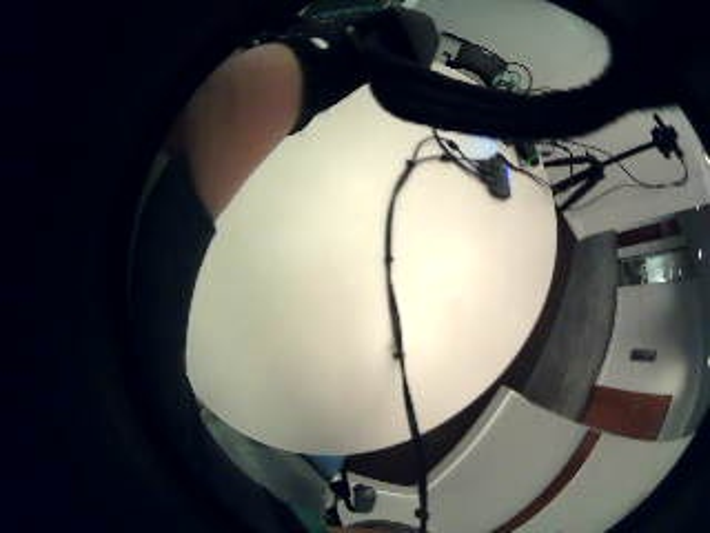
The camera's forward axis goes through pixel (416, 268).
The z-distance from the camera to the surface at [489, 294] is 28.0 centimetres.
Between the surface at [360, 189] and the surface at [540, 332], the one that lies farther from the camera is the surface at [540, 332].
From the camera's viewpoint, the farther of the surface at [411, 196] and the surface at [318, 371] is the surface at [411, 196].
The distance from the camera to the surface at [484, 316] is 27.2 centimetres.
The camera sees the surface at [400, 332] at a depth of 22.3 centimetres.
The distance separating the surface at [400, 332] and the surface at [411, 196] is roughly 19.8 centimetres.
